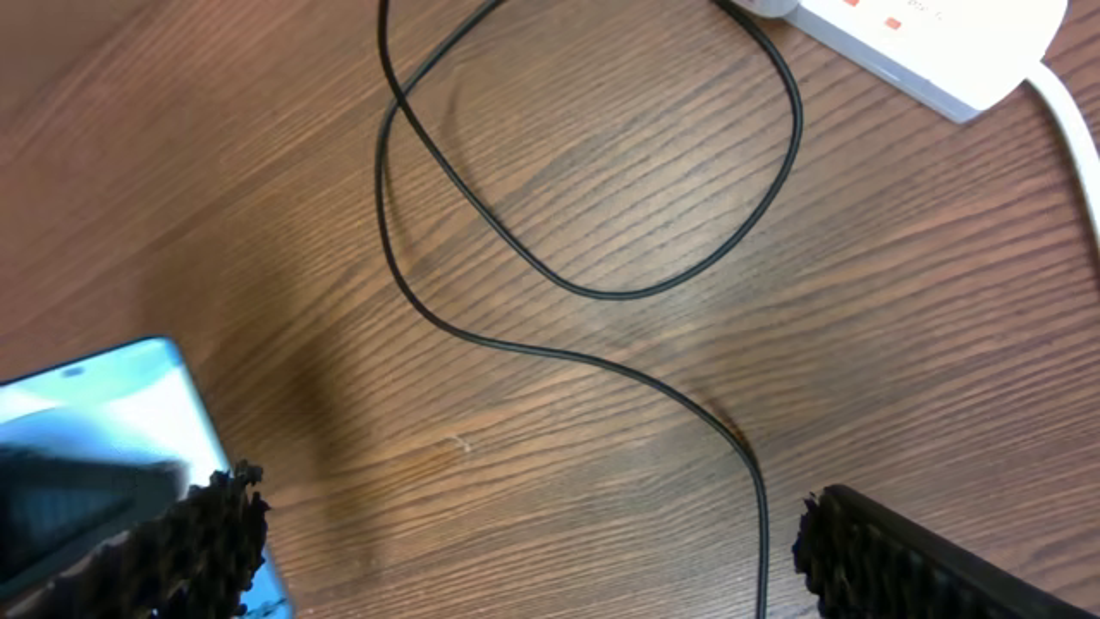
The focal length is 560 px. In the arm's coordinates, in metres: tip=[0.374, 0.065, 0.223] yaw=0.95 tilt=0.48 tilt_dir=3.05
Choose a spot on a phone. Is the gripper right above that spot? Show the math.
Phone: pixel (109, 410)
Going straight down, the gripper lands at: (651, 363)
Error right in the picture ≈ -0.216 m
Error up in the picture ≈ -0.012 m
Picture right, in the arm's axes = (cos(yaw), sin(yaw)) = (cos(0.95), sin(0.95)) = (0.582, 0.813)
Picture up, in the arm's axes = (-sin(yaw), cos(yaw)) = (-0.813, 0.582)
Move = error right * picture right + error up * picture up = -0.216 * (0.582, 0.813) + (-0.012) * (-0.813, 0.582) = (-0.116, -0.183) m
Goal = tip + move = (0.374, 0.065) + (-0.116, -0.183) = (0.258, -0.118) m
Length of the move = sqrt((-0.116)^2 + (-0.183)^2) = 0.217 m
Lined up (within 0.02 m)? 0.217 >= 0.02, so no
